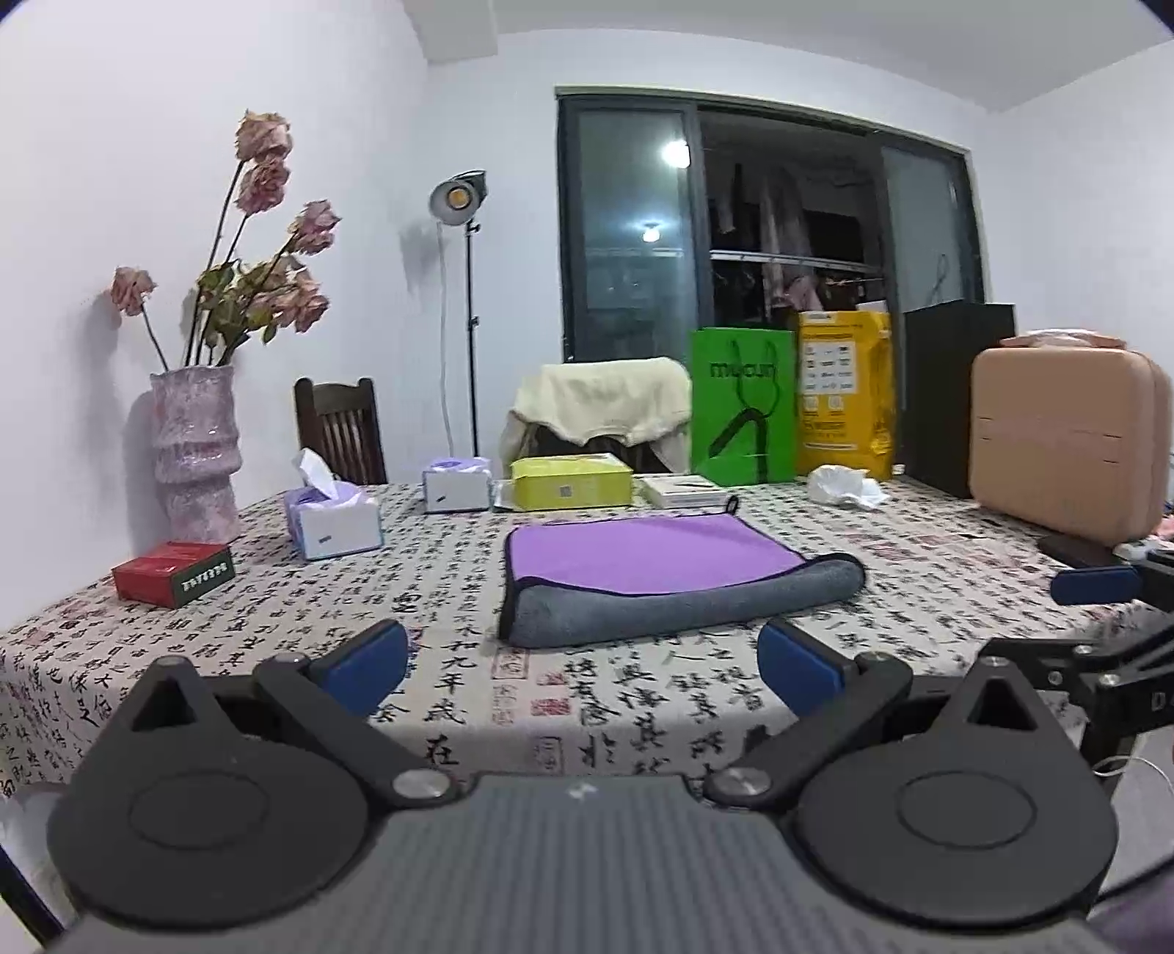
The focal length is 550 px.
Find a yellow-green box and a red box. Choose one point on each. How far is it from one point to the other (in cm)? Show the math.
Yellow-green box: pixel (572, 481), depth ~ 76.9 cm
Red box: pixel (173, 574), depth ~ 40.2 cm
Offset in the image plane ~ 37.8 cm
Depth offset = 76.9 - 40.2 = 36.7 cm
Distance = sqrt(offset in the image plane**2 + depth offset**2) = sqrt(37.8**2 + 36.7**2) = 52.7 cm
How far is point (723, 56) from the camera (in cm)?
201.6
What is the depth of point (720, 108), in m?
2.16
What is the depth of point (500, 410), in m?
2.21
